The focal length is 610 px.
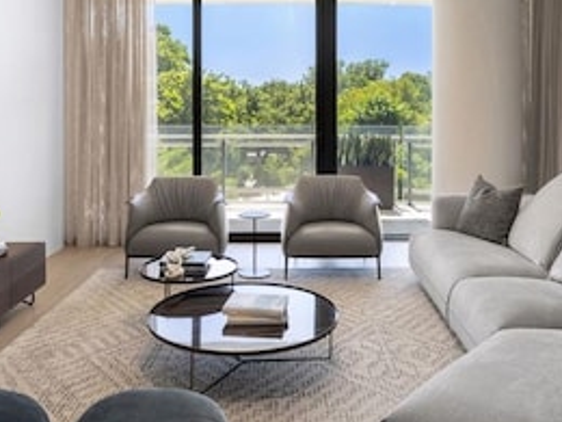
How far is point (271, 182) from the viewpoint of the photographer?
597cm

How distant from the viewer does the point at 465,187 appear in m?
4.97

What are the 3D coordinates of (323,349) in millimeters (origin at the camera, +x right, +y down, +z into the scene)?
(239, 709, 3404)

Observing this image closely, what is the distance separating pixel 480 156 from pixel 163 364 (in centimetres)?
300

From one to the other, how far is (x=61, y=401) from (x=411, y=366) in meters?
1.62

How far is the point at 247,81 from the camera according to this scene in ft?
18.9

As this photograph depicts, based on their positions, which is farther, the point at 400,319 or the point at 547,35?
the point at 547,35

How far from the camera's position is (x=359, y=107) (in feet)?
18.8

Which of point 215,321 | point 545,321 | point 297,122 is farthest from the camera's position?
point 297,122

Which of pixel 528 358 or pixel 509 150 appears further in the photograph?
pixel 509 150

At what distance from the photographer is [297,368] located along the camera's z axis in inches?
126

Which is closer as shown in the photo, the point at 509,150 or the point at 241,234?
the point at 509,150

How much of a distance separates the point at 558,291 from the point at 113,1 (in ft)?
14.8

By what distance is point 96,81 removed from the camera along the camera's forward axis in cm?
566

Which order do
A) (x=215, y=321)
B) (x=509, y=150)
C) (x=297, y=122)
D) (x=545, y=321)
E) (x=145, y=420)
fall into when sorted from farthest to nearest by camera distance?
(x=297, y=122)
(x=509, y=150)
(x=215, y=321)
(x=545, y=321)
(x=145, y=420)

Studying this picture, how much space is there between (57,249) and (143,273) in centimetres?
235

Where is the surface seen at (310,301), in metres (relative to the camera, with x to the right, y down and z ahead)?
(0.17, 0.46, 3.36)

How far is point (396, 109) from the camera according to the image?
5713mm

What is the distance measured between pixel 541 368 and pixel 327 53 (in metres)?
4.07

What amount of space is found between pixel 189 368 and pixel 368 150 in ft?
10.4

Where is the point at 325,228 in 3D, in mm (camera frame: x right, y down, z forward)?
(343, 106, 4593)

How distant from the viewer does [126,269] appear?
4796mm

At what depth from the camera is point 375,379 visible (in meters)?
3.04
